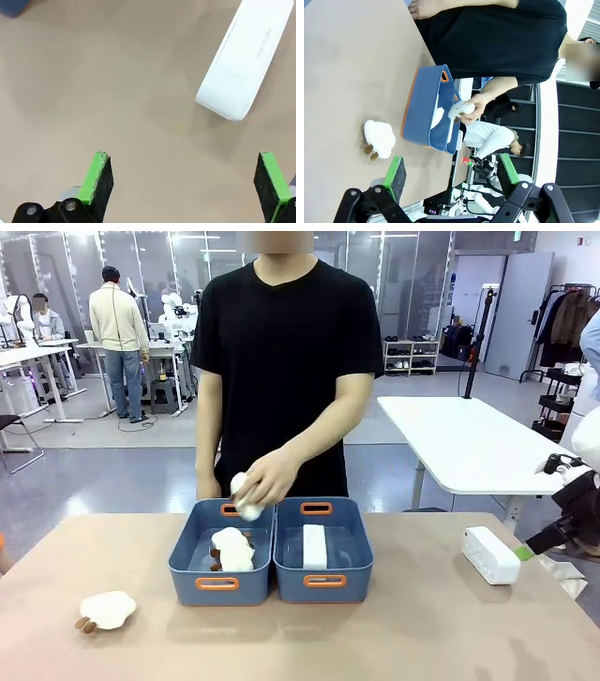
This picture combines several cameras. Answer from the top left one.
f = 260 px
| d(the spot at pixel <160, 199>, the desk at <125, 81>) | 0.143 m |
| lens-to-spot at pixel <160, 199> distance | 0.287 m |
| farthest of the spot at pixel <95, 61> and the spot at pixel <74, 208> | The spot at pixel <95, 61> |
| sensor-to-desk at <125, 81> distance | 0.300 m |
| sensor-to-spot at pixel <214, 213> distance | 0.276 m |
| measured depth of the spot at pixel <244, 167> | 0.274 m |
| the spot at pixel <190, 159> distance from viewpoint | 0.284 m |
